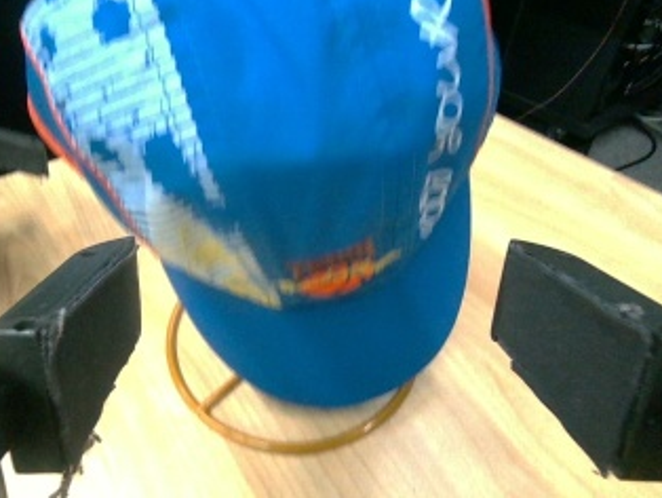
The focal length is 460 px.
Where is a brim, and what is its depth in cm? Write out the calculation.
Location: (329, 353)
Edge pixels: (213, 350), (465, 277)
Span in pixels = √((465 − 213)² + (350 − 277)²) = 262 px
Physical span ≈ 12.8 cm
Depth = focal length × physical span / span in pixels = 460 × 12.8 / 262 = 22.5 cm
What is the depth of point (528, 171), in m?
0.412
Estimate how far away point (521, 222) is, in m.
0.363
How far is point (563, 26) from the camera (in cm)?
122.1
